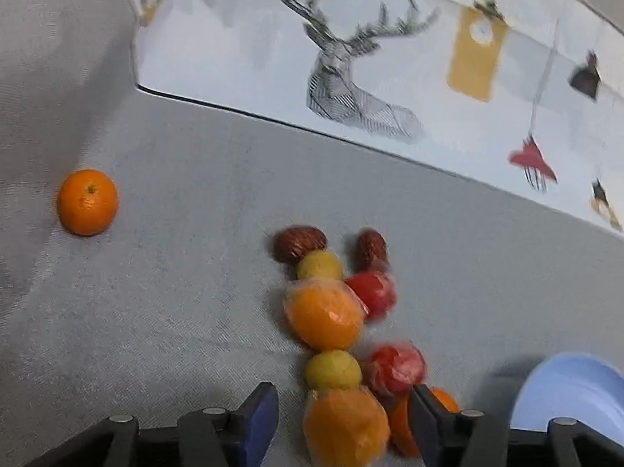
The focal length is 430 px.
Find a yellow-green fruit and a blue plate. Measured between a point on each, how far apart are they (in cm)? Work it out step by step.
Yellow-green fruit: pixel (334, 368), depth ≈ 20.3 cm
Blue plate: pixel (579, 386), depth ≈ 27.6 cm
Difference across the image ≈ 18.1 cm
Depth difference = 27.6 - 20.3 = 7.3 cm
Straight-line distance = √(difference across the image² + depth difference²) = √(18.1² + 7.3²) = 19.5 cm
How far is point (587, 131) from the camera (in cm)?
48.4
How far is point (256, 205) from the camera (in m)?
0.274
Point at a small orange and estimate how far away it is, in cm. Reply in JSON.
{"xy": [89, 202], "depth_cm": 19.9}
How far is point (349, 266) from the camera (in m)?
0.274
